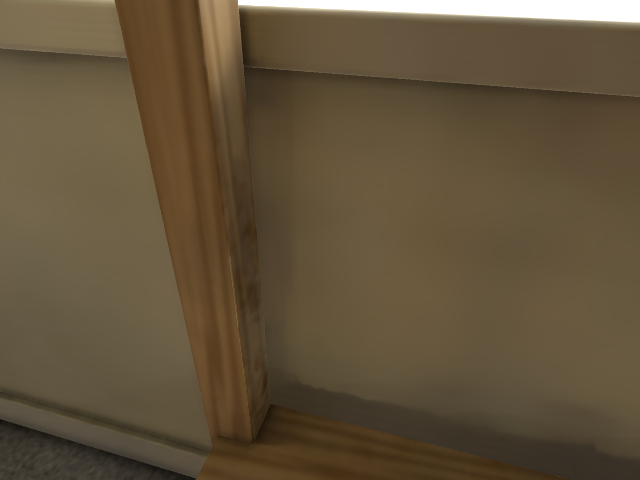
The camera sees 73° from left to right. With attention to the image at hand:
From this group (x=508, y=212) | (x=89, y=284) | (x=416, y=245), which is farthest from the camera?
(x=89, y=284)

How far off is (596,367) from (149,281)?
16.72 inches

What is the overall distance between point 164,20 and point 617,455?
511 mm

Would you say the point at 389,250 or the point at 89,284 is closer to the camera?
the point at 389,250

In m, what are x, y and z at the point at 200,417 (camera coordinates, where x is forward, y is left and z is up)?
(0.573, 0.158, -0.235)

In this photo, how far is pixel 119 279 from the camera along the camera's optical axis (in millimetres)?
465

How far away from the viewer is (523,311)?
0.351m

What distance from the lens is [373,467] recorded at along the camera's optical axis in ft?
1.225

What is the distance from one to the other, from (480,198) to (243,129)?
17.2cm

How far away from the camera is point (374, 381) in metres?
0.444

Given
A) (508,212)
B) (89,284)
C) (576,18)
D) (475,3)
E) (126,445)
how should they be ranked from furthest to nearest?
(126,445), (89,284), (508,212), (475,3), (576,18)

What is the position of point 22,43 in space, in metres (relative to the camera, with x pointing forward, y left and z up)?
(0.296, 0.203, 0.134)

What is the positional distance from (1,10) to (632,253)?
458 millimetres

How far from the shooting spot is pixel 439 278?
35.5 centimetres

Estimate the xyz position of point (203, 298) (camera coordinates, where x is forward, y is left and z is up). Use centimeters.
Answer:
(30.2, 8.1, -4.1)

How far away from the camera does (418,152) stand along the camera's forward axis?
304 mm

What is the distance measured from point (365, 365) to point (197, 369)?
169mm

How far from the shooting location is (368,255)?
0.362 meters

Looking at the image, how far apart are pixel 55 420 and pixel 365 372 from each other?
53.0 cm

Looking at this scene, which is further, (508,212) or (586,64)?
(508,212)

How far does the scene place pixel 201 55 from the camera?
0.687ft

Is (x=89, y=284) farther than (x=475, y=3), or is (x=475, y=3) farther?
(x=89, y=284)

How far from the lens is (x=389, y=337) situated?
15.96 inches
